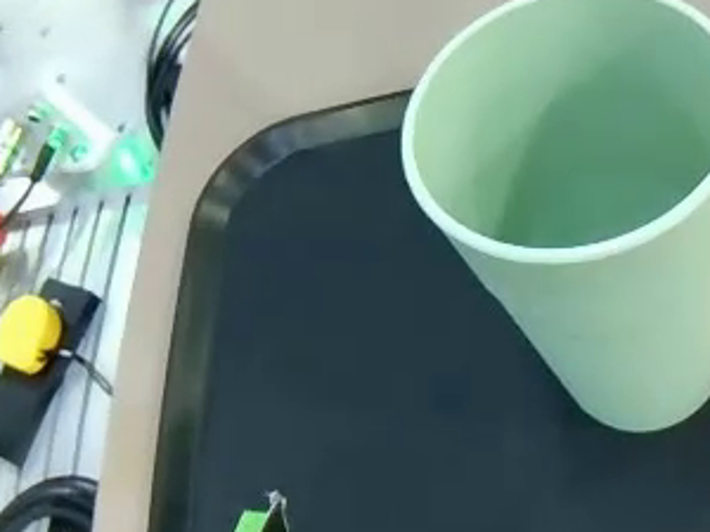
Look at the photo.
I need to know which of pixel (673, 266) and the tray cup at (585, 192) is farther from the camera. Tell me briefly. Answer: The tray cup at (585, 192).
I'd like the distance from the camera to pixel (663, 301). Tell me briefly. Answer: Pixel (663, 301) sits about 20.4 cm away.
If I'm looking through this camera, how far away is pixel (27, 235)? Tell me briefly. Answer: Looks like 75.5 cm.
What is the distance between the camera and pixel (386, 114)? Tell me briefly. Answer: Around 43.3 cm.
By what amount is pixel (699, 398) deeper than pixel (448, 192)? Tell me briefly. Answer: by 6.9 cm
From where this photo was taken, how far away is pixel (675, 10)? Tell me briefly. Answer: It's roughly 20.2 cm from the lens.
What's the length of the vector from pixel (27, 235) to the tray cup at (585, 192)? Tell me briefly. Answer: Looks like 60.5 cm.
